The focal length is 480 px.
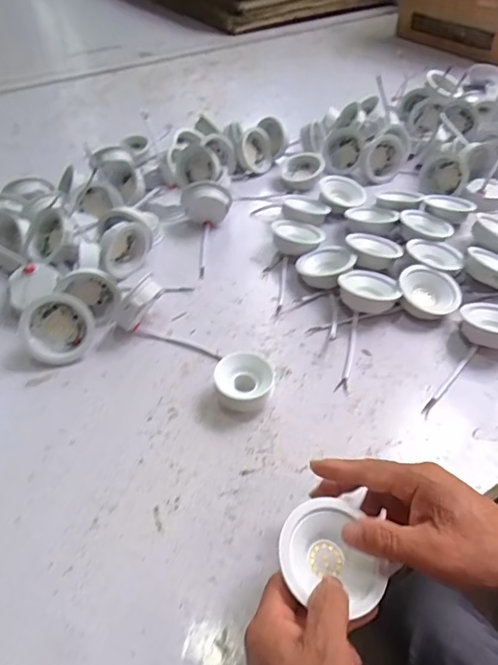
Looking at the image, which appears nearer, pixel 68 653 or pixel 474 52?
pixel 68 653

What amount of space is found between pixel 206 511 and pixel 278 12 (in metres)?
1.595

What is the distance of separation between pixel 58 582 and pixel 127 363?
0.721 ft

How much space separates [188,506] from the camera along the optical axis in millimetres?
401

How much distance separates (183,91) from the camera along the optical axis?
111.8 cm

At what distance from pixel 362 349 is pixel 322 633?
0.318 m

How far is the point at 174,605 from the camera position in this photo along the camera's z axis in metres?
0.346

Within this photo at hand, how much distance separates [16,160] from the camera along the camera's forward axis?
0.925 meters

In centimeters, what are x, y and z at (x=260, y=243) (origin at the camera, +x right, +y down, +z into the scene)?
(1.6, -13.0, 69.7)

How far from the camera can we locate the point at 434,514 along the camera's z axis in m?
0.298

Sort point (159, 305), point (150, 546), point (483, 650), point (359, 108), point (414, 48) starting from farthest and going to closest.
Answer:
point (414, 48), point (359, 108), point (159, 305), point (483, 650), point (150, 546)

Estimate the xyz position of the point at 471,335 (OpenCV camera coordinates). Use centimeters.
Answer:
(23.6, 0.3, 50.7)

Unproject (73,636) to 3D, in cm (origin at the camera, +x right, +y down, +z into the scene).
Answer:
(-12.3, 21.4, 33.5)

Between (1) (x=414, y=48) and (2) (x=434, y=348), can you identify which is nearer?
(2) (x=434, y=348)

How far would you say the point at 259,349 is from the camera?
1.729 ft

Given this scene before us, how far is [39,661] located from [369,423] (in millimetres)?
321

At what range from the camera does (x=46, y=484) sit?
0.416 m

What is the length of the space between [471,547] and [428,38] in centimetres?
149.6

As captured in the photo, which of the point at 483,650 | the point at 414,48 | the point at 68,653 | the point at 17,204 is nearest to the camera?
the point at 68,653

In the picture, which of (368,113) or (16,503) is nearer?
(16,503)

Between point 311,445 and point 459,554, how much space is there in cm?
17.4

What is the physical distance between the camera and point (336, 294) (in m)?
0.581

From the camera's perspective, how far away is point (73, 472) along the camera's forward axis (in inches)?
16.67
